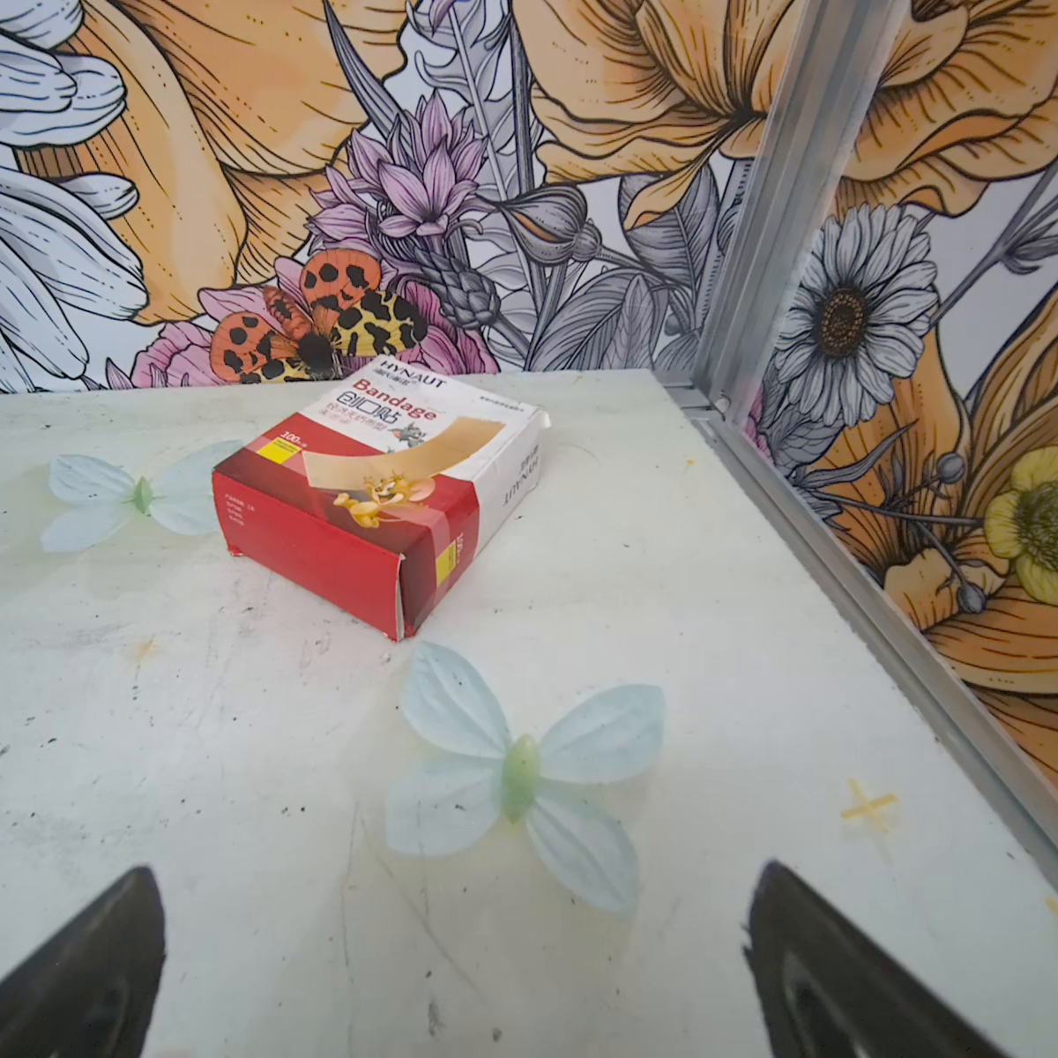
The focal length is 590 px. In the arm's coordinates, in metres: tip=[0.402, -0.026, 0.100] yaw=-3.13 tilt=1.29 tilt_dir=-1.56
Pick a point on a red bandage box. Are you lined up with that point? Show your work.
Red bandage box: pixel (369, 494)
Going straight down, the gripper lands at: (442, 1038)
Gap right in the image ≈ -0.034 m
Gap up in the image ≈ 0.169 m
Image right, in the arm's axes = (cos(yaw), sin(yaw)) = (cos(-3.13), sin(-3.13)) = (-1.000, -0.012)
Image up, in the arm's axes = (-sin(yaw), cos(yaw)) = (0.012, -1.000)
Move = gap right · image right + gap up · image up = -0.034 · (-1.000, -0.012) + 0.169 · (0.012, -1.000) = (0.036, -0.169) m
Target = tip + move = (0.402, -0.026) + (0.036, -0.169) = (0.438, -0.195) m
Distance to move = √(0.036² + (-0.169)²) = 0.173 m
Lined up (within 0.02 m)? 0.173 ≥ 0.02, so no
